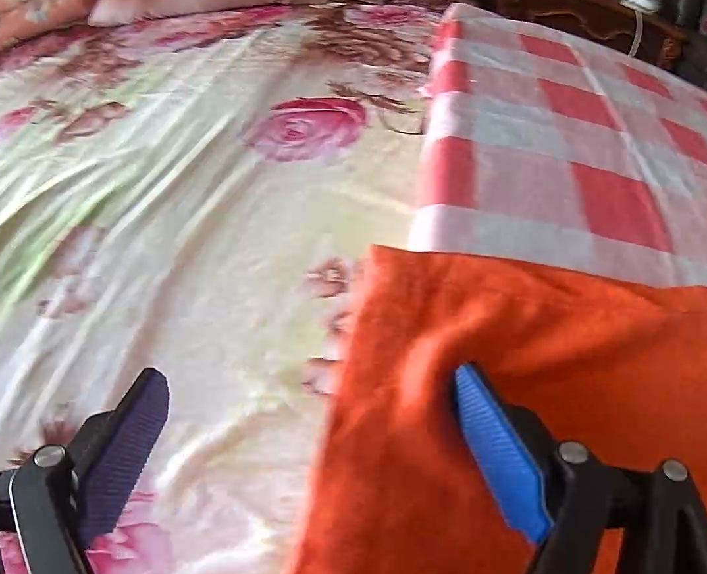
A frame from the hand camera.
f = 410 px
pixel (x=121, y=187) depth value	353 millimetres
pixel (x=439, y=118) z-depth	217 millimetres
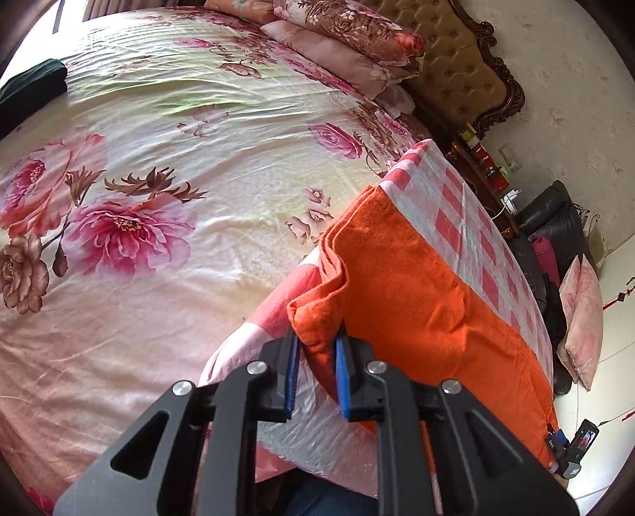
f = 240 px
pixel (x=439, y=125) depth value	1077 millimetres
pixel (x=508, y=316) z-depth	303 millimetres
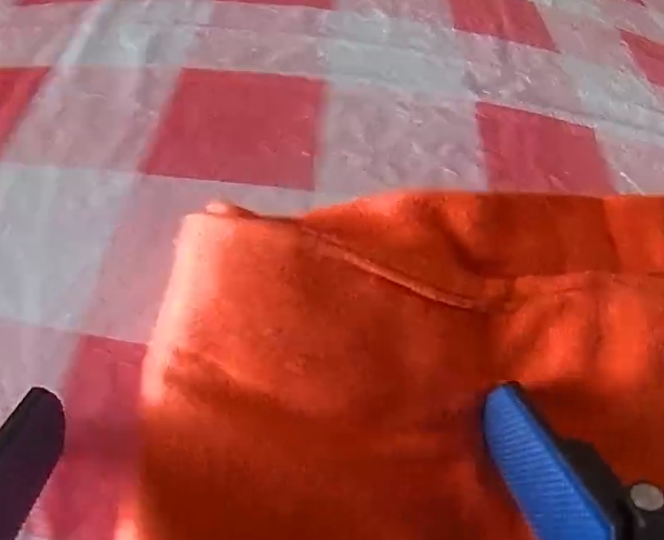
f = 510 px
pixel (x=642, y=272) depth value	128 millimetres
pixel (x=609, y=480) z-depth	73 millimetres
